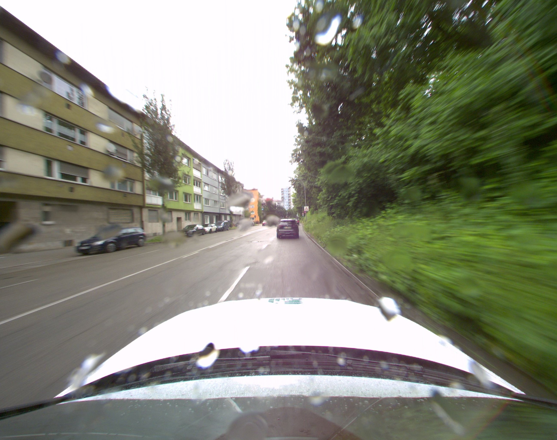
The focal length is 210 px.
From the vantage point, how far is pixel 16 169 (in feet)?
38.9

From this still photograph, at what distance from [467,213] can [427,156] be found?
1839 mm

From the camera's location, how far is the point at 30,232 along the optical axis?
12572 millimetres

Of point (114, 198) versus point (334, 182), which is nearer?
point (334, 182)

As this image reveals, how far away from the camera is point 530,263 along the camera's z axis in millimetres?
2233

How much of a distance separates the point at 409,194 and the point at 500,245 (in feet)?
14.8

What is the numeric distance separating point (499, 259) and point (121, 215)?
81.5 feet

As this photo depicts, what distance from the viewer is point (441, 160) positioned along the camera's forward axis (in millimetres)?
5813

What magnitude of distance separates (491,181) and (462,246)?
2894mm

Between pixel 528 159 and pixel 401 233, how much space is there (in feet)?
10.0

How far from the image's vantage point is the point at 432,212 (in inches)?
196

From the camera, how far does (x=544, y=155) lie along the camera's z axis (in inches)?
163

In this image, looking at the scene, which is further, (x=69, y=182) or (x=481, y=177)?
(x=69, y=182)

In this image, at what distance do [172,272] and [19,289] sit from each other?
128 inches

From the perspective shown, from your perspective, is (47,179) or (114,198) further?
(114,198)

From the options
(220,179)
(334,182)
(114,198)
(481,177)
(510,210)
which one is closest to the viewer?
(510,210)

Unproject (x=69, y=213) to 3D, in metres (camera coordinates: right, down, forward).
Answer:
(-17.33, -0.43, 17.01)

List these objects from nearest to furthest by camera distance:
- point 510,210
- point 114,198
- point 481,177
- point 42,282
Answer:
point 510,210 < point 481,177 < point 42,282 < point 114,198

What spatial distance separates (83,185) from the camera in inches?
614

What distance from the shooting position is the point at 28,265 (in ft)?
29.4

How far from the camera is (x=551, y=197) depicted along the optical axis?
4.05m

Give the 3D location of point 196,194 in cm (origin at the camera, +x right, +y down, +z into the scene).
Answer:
(-1459, -409, 3552)

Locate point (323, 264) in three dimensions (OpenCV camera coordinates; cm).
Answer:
(140, 153, 703)
